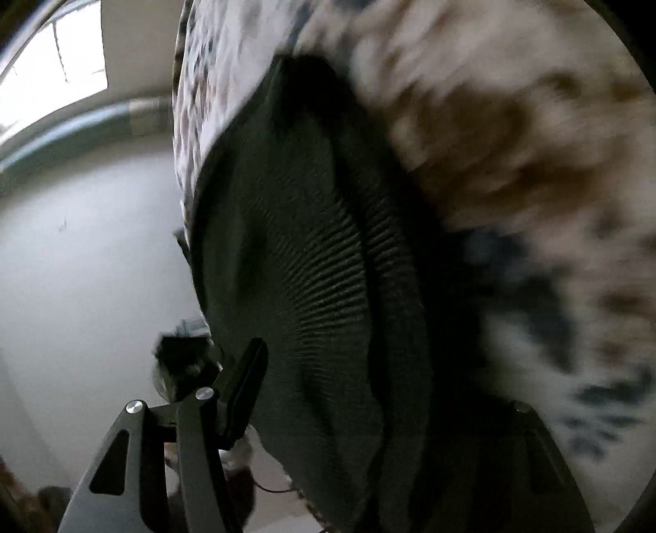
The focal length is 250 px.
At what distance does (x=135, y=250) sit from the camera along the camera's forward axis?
4.956 feet

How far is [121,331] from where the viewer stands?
4.540 ft

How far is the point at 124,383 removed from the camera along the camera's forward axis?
4.357 ft

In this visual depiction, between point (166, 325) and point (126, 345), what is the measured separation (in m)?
0.388

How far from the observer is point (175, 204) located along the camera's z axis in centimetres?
169.4

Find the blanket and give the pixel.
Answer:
(533, 164)

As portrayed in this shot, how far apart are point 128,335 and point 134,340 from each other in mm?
65

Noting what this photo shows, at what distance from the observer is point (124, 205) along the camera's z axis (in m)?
1.451

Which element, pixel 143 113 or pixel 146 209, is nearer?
pixel 143 113

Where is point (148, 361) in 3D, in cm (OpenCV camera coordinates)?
(-136.3, 63.3, 148.8)

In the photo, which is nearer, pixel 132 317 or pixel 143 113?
pixel 143 113

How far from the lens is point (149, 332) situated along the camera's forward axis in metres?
1.539

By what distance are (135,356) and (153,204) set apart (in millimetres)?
1195

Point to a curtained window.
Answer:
(53, 58)

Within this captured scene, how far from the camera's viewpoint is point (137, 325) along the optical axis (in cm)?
147.3

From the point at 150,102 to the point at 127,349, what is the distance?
172.0 centimetres

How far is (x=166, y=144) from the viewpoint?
1312 millimetres

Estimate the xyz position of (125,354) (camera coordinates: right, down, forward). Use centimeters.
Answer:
(-151.7, 57.2, 137.7)
